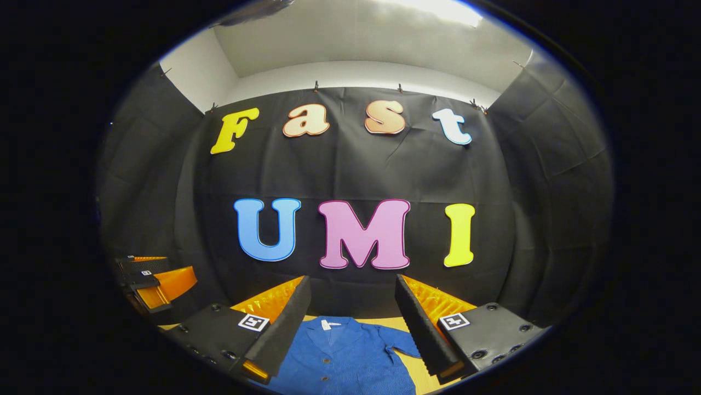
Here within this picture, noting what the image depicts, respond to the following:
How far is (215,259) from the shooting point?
617mm

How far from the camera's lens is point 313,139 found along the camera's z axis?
0.73 metres

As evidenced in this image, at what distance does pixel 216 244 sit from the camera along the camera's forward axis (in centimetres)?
62.8

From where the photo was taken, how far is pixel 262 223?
673 mm

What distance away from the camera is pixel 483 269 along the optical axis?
61.3cm

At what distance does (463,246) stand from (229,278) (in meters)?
1.13

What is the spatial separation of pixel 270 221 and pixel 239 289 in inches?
19.13

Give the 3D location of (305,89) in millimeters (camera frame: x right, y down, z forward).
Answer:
(-264, -728, 786)

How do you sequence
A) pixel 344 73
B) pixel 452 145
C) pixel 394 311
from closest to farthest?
pixel 394 311 < pixel 452 145 < pixel 344 73

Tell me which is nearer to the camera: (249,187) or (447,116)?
(249,187)

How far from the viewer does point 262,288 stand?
0.66m

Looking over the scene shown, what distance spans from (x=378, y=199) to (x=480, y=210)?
50.7 centimetres

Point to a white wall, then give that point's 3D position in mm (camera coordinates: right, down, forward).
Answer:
[356,74], at (30, -959, 877)

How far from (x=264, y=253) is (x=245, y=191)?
12.71 inches

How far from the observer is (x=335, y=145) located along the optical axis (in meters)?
0.72

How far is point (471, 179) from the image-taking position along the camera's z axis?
694mm

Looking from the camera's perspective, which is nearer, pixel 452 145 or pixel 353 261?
pixel 353 261

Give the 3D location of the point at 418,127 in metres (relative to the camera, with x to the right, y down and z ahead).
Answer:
(0.329, -0.416, 0.746)
